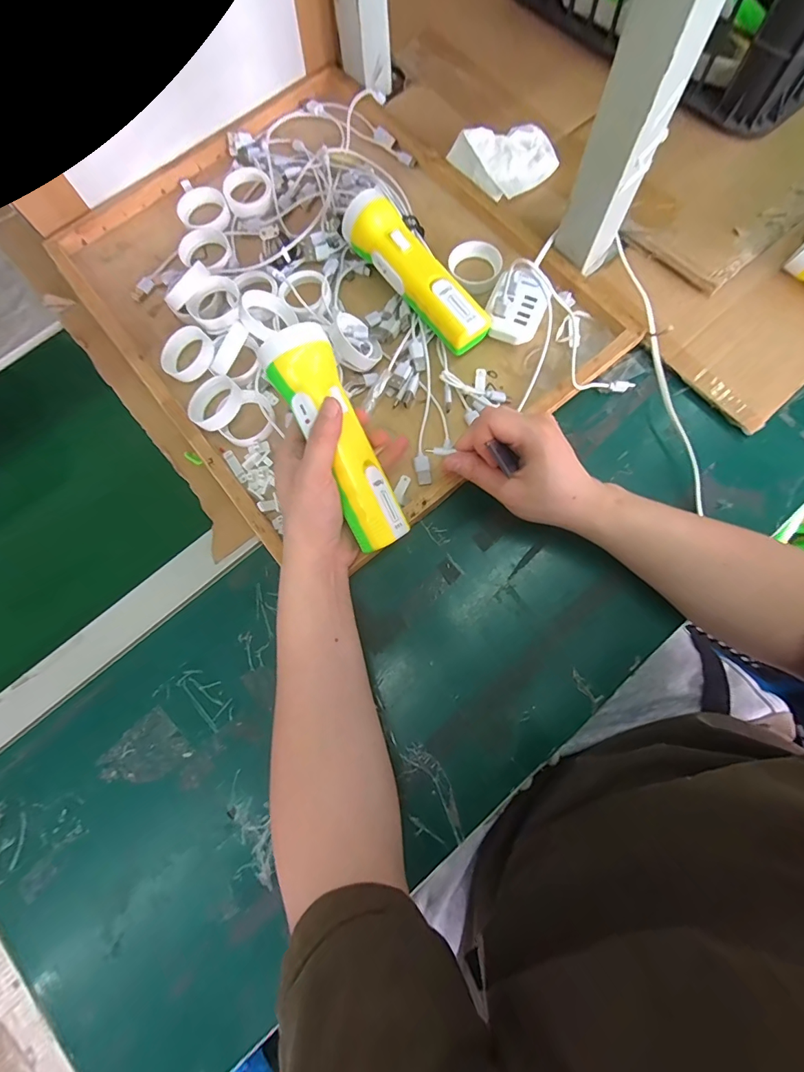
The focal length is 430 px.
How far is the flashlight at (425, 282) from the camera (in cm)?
41.0
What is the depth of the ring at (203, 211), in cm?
47.8
